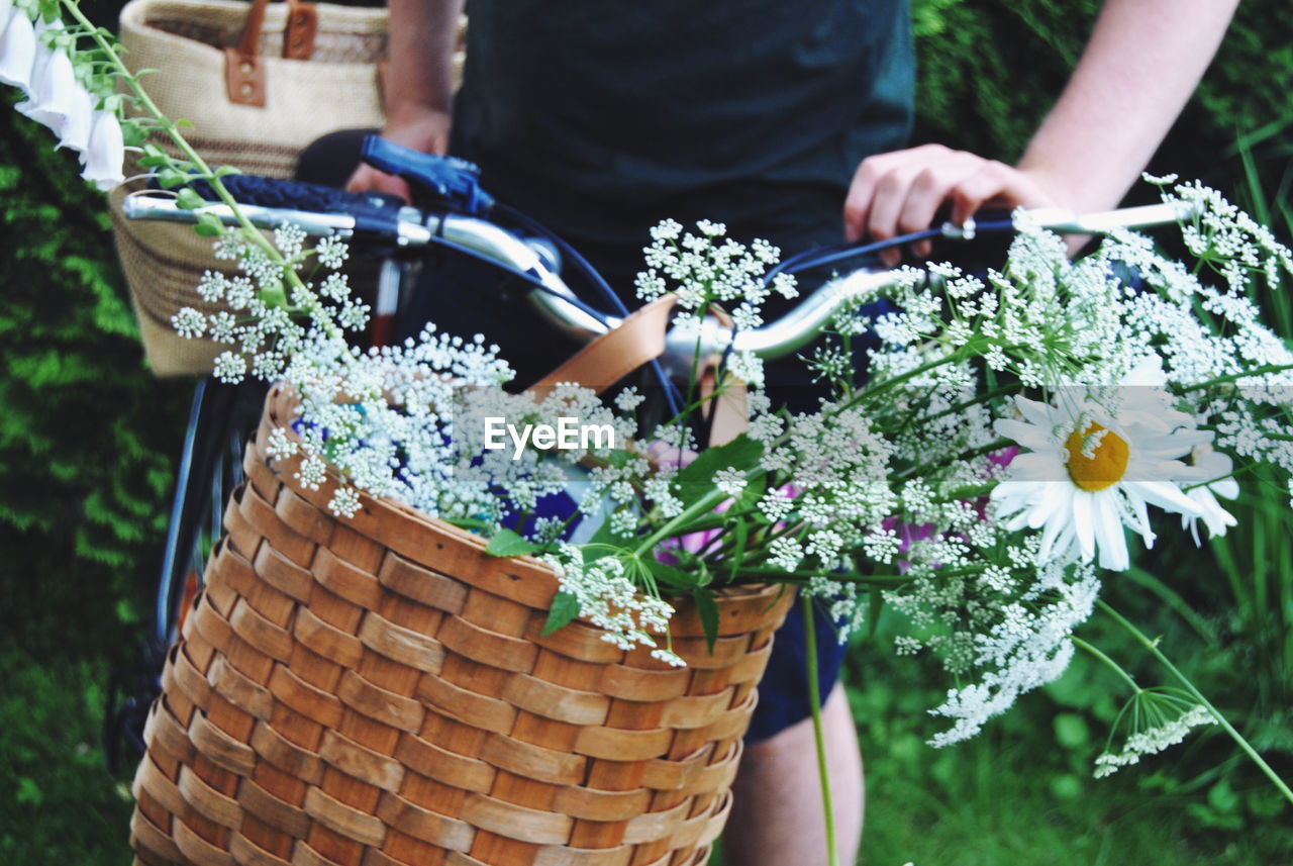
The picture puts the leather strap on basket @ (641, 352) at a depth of 0.91 meters.
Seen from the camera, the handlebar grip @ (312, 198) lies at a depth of 1.03 meters.
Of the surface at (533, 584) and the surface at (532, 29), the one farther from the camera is the surface at (532, 29).
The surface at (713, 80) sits 1.17 meters from the camera.
